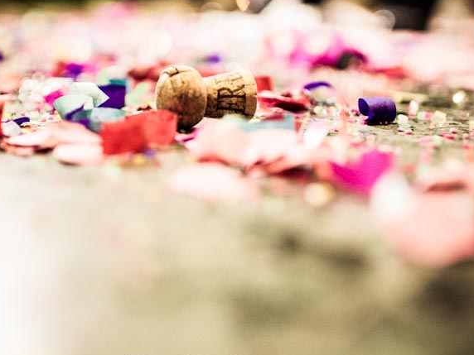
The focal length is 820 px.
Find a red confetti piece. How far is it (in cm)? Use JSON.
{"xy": [138, 131], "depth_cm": 34.3}
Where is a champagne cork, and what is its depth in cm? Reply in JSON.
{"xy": [205, 94], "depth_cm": 37.0}
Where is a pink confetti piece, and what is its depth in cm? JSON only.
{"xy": [362, 171], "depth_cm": 30.9}
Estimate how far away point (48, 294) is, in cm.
24.2
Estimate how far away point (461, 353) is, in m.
0.224
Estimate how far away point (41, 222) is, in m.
0.278
